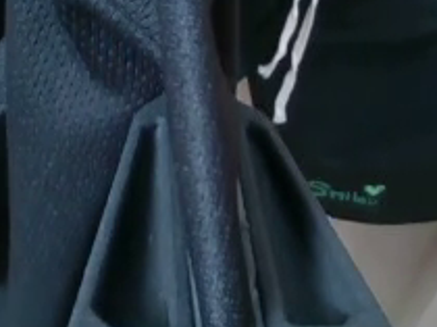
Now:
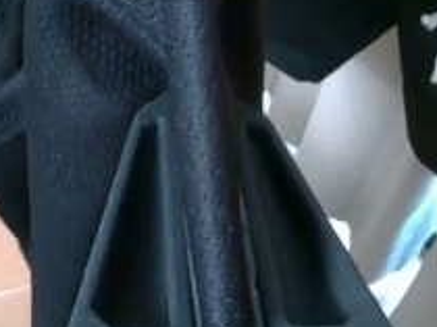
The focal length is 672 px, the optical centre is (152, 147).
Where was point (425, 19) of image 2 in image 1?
[261, 69]
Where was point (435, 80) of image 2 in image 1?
[277, 120]
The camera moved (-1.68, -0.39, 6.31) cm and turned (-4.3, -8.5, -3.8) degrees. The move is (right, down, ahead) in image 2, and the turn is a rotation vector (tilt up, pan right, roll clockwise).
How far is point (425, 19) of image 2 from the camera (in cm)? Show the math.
In image 1: (261, 69)
Lens distortion: small
Without the rotation = (261, 69) rotated by (4.3, 8.5, 3.8) degrees = (376, 25)
Shift in x = 376 - 425 = -49 px
Pixels from centre = 376 - 152 = 224 px
Depth = (focal length * move right - pixels from centre * move ahead) / shift = (672 * (-1.68) - 224 * 6.31) / (-49) = (-1128.96 - 1413.44) / (-49) = -2542.4 / (-49) = 51.9 cm
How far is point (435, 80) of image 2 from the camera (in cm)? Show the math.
In image 1: (277, 120)
Lens distortion: small
Without the rotation = (277, 120) rotated by (4.3, 8.5, 3.8) degrees = (388, 79)
Shift in x = 388 - 435 = -47 px
Pixels from centre = 388 - 152 = 236 px
Depth = (focal length * move right - pixels from centre * move ahead) / shift = (672 * (-1.68) - 236 * 6.31) / (-47) = (-1128.96 - 1489.16) / (-47) = -2618.12 / (-47) = 55.7 cm
